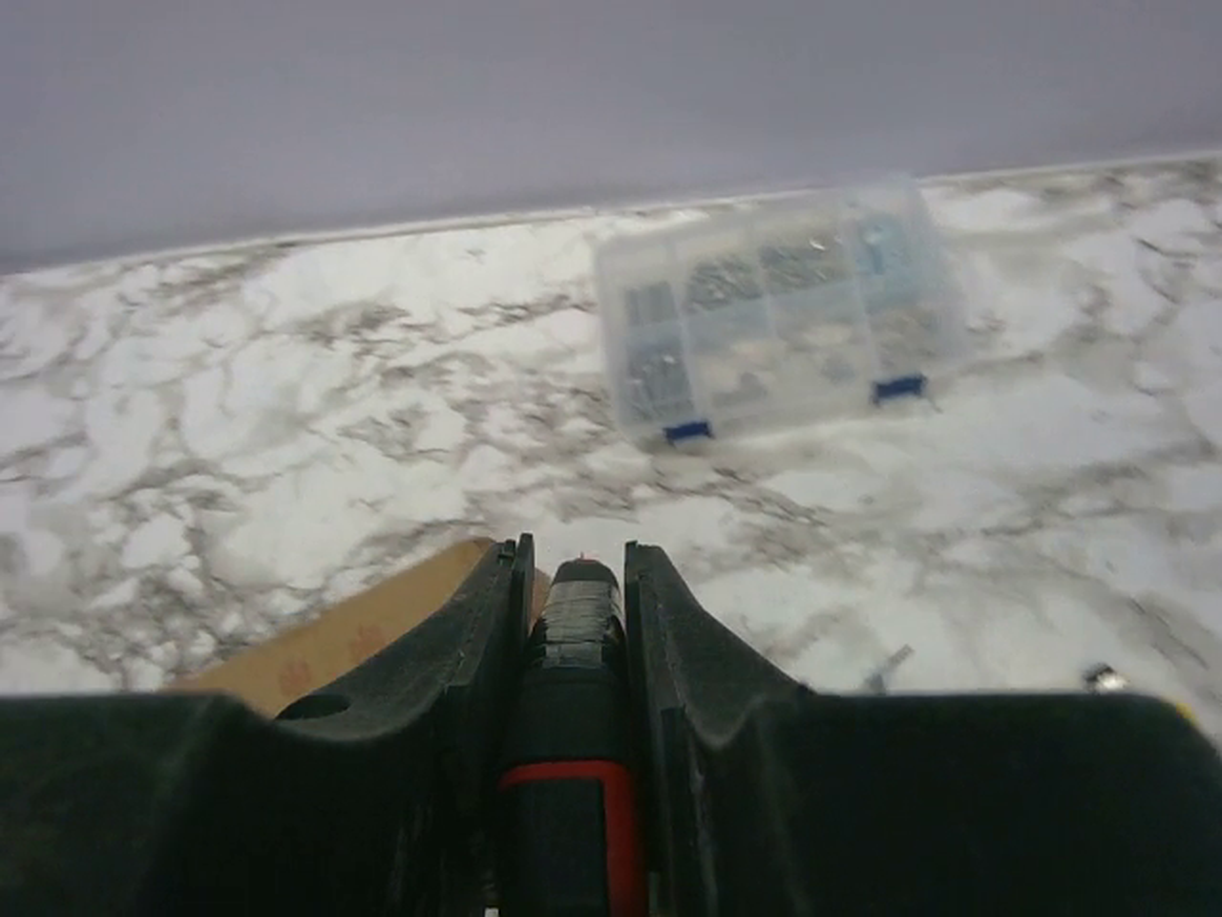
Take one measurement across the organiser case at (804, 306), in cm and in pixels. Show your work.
Actual size: about 20.0 cm
Endpoints: (606, 355), (947, 271)
Size in the image = sqrt((947 - 606)^2 + (355 - 271)^2) = 351 px
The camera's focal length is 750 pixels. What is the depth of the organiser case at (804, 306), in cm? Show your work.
Distance = focal length * actual size / size in the image = 750 * 20.0 / 351 = 42.7 cm
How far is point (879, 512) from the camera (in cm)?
42.3
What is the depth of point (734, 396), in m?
0.42
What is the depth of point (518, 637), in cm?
11.6
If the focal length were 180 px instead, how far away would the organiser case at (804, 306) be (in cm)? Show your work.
Distance = focal length * actual size / size in the image = 180 * 20.0 / 351 = 10.3 cm
